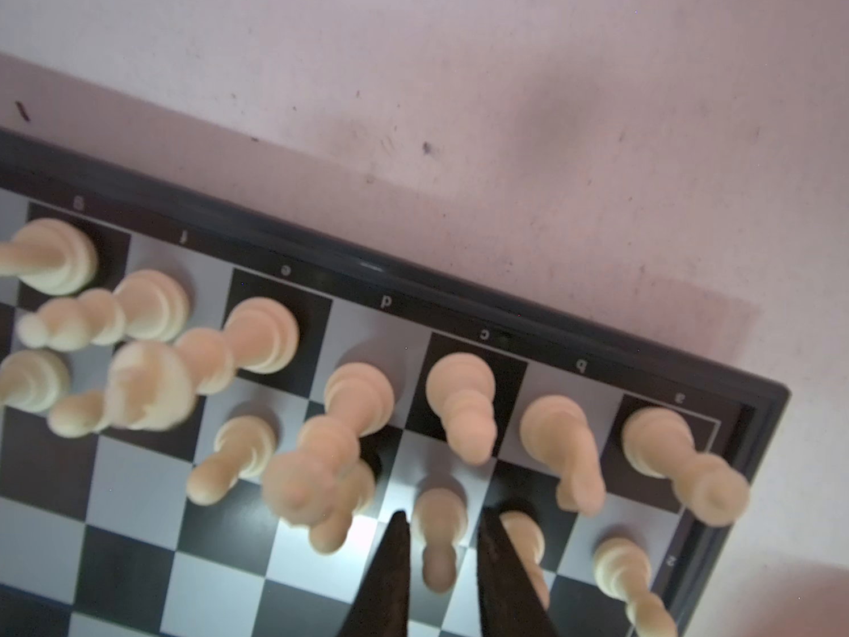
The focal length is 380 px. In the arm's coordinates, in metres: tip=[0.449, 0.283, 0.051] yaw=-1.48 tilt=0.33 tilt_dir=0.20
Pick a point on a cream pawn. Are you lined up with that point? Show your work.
Cream pawn: pixel (440, 527)
Spot straight below the gripper: (436, 531)
Offset right in the image ≈ 0.001 m
Offset up in the image ≈ 0.000 m
Image right, in the arm's axes = (cos(yaw), sin(yaw)) = (cos(-1.48), sin(-1.48)) = (0.091, -0.996)
Image up, in the arm's axes = (-sin(yaw), cos(yaw)) = (0.996, 0.091)
Move = offset right × image right + offset up × image up = 0.001 × (0.091, -0.996) + 0.000 × (0.996, 0.091) = (0.000, -0.001) m
Goal = tip + move = (0.449, 0.283) + (0.000, -0.001) = (0.449, 0.282) m
Length of the move = √(0.000² + (-0.001)²) = 0.001 m
Lined up (within 0.02 m)? 0.001 < 0.02, so yes
